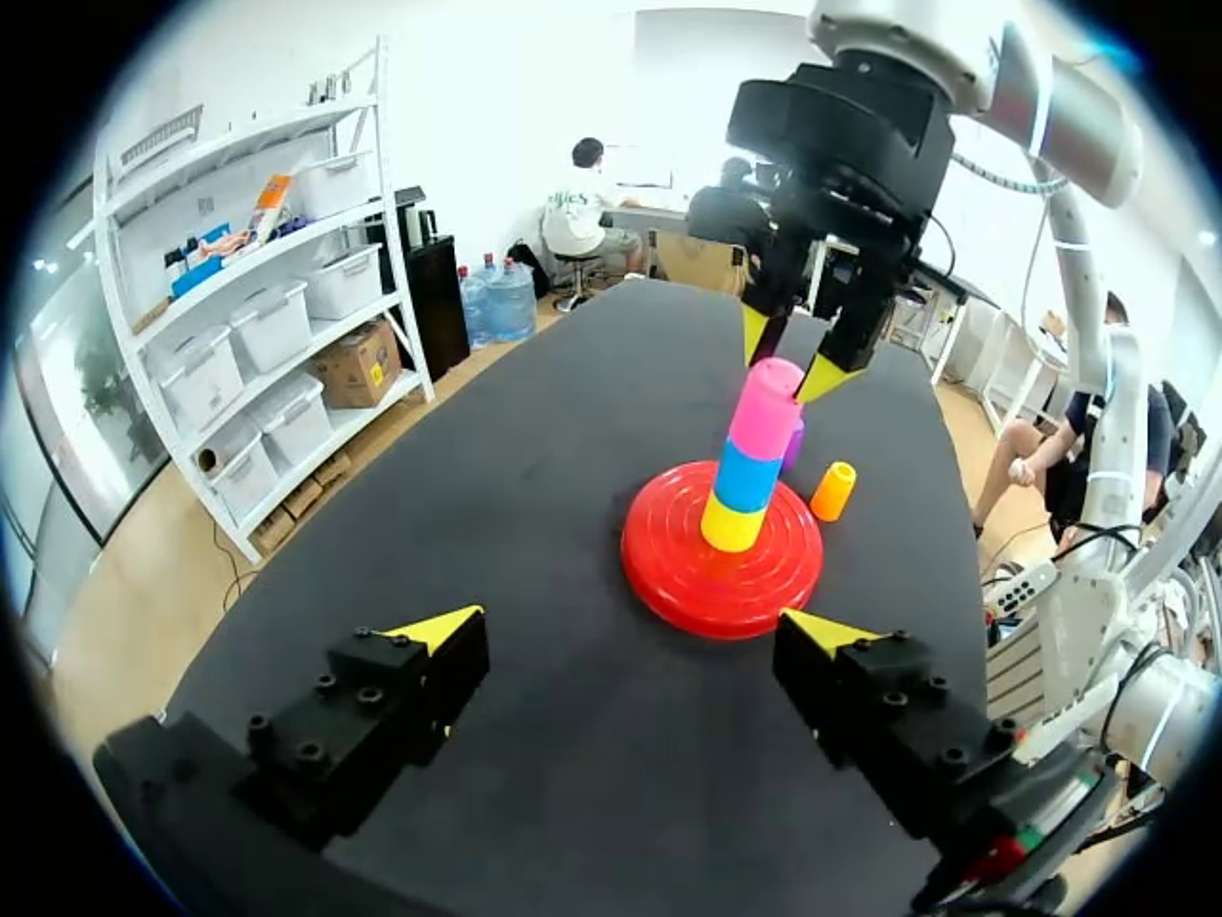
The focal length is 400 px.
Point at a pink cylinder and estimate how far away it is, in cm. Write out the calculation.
Position in the image: (766, 415)
Opposite edges: (739, 398), (799, 420)
Span in pixels = √((799 − 739)² + (420 − 398)²) = 64 px
Actual span ≈ 3.8 cm
Depth = focal length × actual span / span in pixels = 400 × 3.8 / 64 = 23.8 cm
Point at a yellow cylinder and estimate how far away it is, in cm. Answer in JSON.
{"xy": [728, 530], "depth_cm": 28.7}
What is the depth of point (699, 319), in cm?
69.4
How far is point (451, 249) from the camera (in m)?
1.566
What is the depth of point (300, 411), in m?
1.075
